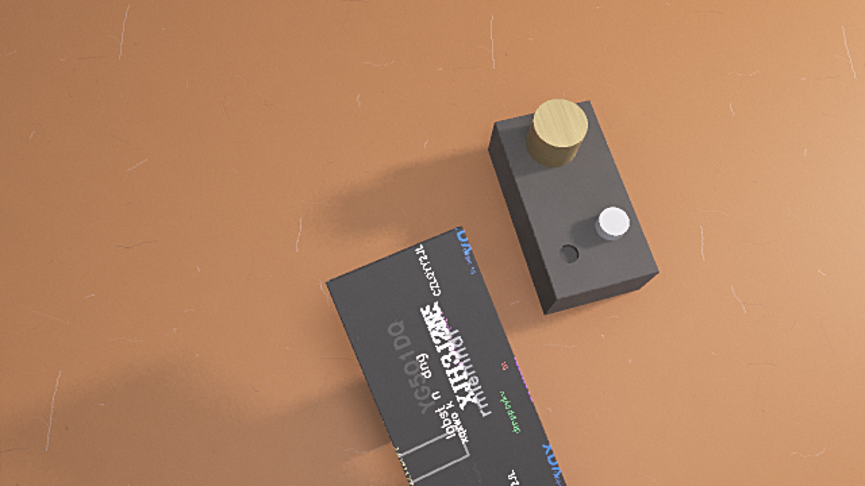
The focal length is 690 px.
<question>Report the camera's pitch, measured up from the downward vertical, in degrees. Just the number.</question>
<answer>20</answer>
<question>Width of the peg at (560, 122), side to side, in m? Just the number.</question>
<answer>0.03</answer>
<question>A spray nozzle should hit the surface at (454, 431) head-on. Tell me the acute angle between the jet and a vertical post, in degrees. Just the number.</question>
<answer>20</answer>
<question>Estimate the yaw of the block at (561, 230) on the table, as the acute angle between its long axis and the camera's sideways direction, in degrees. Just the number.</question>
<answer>74</answer>
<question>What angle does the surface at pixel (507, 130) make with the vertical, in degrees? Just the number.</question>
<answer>89</answer>
